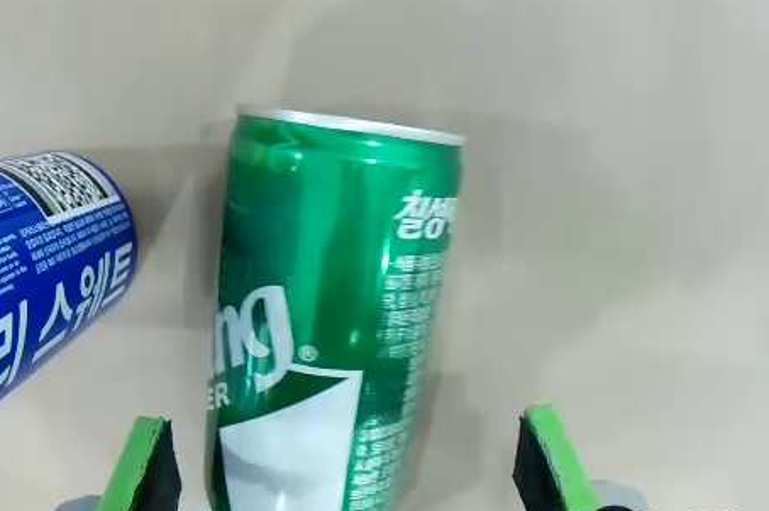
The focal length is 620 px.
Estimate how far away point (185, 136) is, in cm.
16.2
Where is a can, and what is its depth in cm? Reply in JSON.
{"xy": [339, 203], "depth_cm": 11.1}
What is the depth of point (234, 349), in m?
0.124
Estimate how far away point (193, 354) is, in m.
0.176
